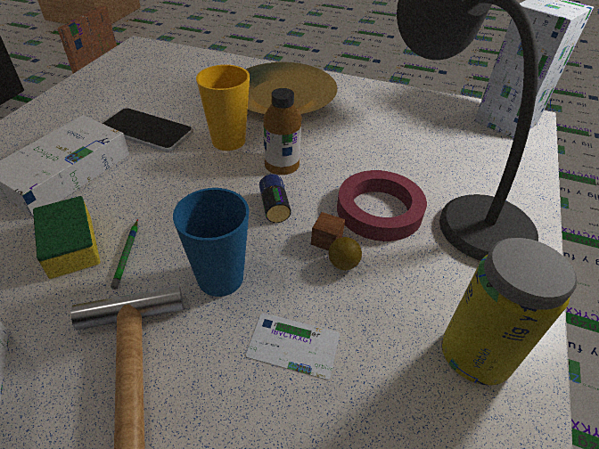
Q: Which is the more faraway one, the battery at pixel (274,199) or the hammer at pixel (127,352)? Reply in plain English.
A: Probably the battery.
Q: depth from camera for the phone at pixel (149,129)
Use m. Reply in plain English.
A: About 0.702 metres from the camera.
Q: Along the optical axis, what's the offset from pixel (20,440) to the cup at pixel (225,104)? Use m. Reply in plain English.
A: I'd say 0.244 metres.
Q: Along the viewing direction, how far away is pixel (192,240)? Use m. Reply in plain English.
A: Somewhere near 0.411 metres.
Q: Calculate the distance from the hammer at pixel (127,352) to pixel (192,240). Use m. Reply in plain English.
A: Roughly 0.122 metres.
